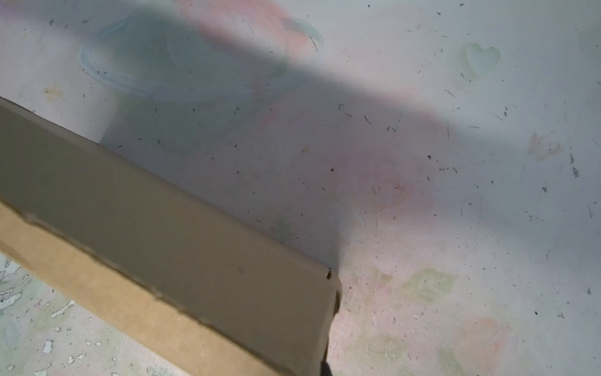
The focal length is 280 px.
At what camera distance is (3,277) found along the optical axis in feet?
0.969

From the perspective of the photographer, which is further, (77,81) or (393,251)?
(77,81)

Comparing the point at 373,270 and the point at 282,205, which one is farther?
the point at 282,205

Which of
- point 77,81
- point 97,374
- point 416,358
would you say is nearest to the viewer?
point 416,358

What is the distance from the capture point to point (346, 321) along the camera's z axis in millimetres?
250

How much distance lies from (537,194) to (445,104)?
11.8cm

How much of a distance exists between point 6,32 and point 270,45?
0.323 m

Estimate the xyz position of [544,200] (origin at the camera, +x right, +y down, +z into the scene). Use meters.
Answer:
(0.230, 0.011, 0.256)

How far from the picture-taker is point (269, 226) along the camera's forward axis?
0.278 meters

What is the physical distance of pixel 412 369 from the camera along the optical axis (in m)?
0.234

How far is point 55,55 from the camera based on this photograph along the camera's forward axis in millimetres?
351

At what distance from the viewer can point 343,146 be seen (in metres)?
0.288

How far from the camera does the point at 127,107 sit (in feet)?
1.067

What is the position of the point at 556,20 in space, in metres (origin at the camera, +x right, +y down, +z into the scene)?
(0.262, -0.159, 0.295)

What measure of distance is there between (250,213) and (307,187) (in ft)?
0.207

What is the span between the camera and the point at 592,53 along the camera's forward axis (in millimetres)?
284

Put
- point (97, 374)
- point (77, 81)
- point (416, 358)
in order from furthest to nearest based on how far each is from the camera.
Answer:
point (77, 81)
point (97, 374)
point (416, 358)

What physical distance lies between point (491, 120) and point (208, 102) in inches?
11.51

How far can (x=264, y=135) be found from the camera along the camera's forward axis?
30.0 centimetres

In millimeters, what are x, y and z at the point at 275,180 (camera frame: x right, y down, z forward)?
(-25, -6, 288)

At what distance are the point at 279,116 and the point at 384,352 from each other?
0.239m

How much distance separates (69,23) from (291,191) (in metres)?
0.331

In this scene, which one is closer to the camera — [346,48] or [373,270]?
[373,270]
